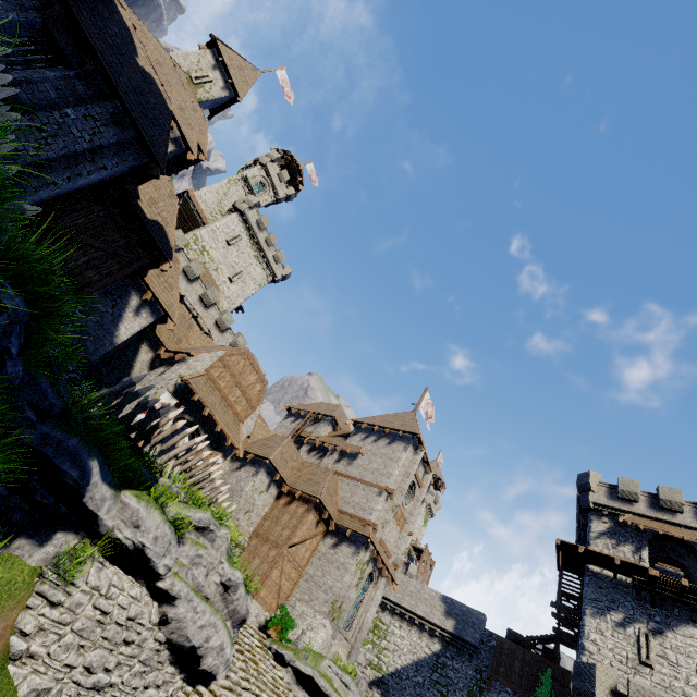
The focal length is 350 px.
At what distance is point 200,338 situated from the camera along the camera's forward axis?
2372 cm

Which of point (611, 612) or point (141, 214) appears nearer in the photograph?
point (141, 214)

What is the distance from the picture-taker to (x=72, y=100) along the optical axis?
9.78m

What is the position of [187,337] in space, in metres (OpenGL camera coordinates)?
(-10.56, 0.75, -22.91)

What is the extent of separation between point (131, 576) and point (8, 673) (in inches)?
113

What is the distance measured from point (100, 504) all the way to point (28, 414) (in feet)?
10.1

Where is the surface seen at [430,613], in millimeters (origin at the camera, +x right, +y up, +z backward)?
(7661, -24707, -32469)

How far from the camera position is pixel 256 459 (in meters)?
24.7

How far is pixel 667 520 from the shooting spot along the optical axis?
84.5 ft

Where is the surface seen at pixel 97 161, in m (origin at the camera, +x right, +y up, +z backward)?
(-7.43, 5.53, -10.31)

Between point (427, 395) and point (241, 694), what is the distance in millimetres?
28953

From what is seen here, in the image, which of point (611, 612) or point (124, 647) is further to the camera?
point (611, 612)

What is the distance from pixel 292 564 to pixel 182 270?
27.0 meters

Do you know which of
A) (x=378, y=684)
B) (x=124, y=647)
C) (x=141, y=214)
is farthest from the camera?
(x=378, y=684)

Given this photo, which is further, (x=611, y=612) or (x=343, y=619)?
(x=611, y=612)

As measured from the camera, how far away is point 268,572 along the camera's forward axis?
20750 millimetres

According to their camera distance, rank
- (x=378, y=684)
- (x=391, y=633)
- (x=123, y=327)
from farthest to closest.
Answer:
1. (x=391, y=633)
2. (x=378, y=684)
3. (x=123, y=327)

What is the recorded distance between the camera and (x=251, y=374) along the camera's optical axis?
74.4 ft

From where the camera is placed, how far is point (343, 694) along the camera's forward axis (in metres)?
18.7

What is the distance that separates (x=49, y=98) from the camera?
938cm

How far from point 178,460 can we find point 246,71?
1231 inches

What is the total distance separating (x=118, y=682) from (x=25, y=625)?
3516 mm

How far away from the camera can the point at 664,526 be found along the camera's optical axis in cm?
2544
